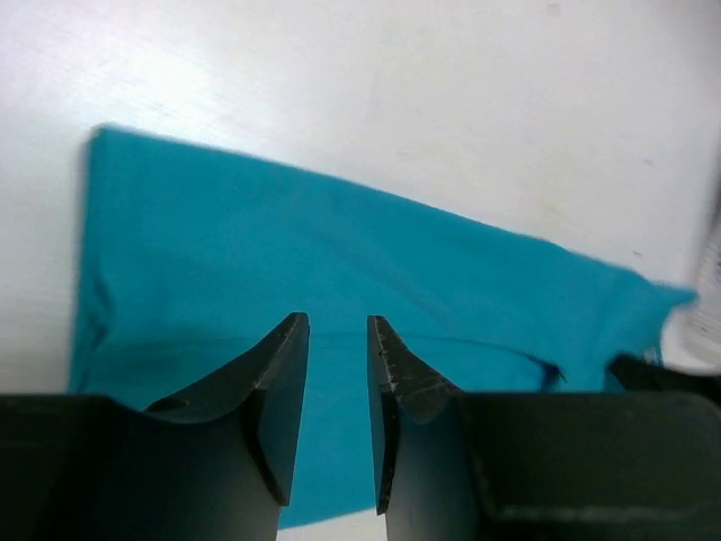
Estimate depth: the surface at (x=684, y=209). (in mm)
about 511mm

Now find how far the surface at (x=599, y=296) is from the surface at (x=328, y=145). (in mm)
about 328mm

What depth does the camera see the surface at (x=599, y=296) at, in mm?
about 435mm

